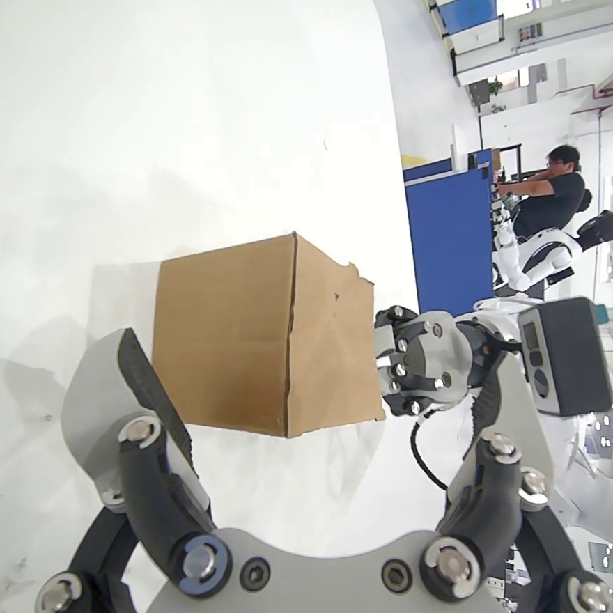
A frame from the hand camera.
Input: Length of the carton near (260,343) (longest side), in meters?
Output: 0.112 m
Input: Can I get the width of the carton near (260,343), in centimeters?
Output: 7.8 cm
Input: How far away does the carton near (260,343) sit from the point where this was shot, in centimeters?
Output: 13.2 cm
